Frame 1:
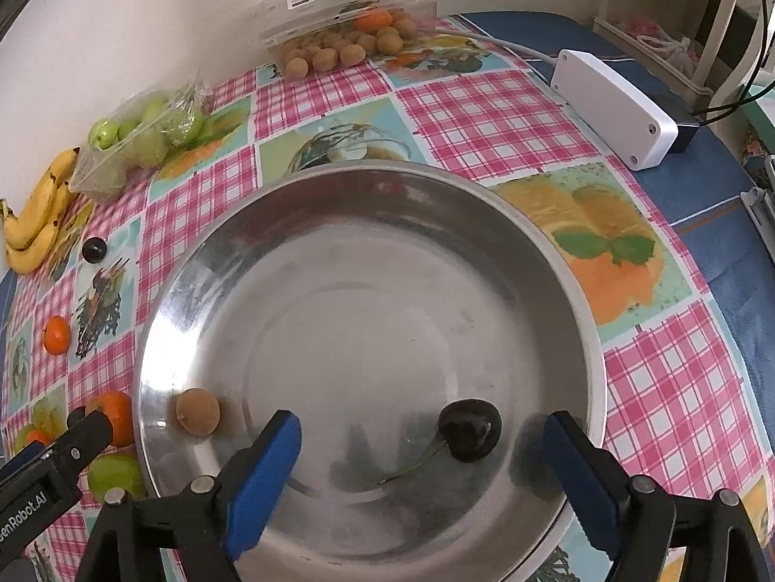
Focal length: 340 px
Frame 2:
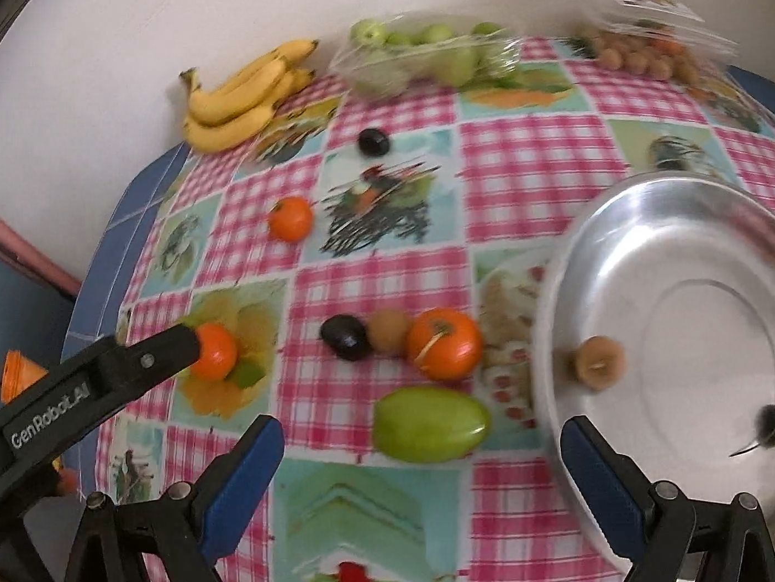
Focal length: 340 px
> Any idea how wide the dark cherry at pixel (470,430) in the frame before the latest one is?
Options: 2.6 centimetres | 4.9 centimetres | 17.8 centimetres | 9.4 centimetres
2.6 centimetres
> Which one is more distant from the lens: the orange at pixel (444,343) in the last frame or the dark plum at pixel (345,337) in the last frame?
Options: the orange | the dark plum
the dark plum
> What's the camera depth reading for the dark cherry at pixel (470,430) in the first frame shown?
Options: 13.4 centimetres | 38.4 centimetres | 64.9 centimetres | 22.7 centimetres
13.4 centimetres
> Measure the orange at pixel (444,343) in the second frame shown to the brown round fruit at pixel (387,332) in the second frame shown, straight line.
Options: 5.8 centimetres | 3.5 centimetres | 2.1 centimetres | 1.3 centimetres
3.5 centimetres
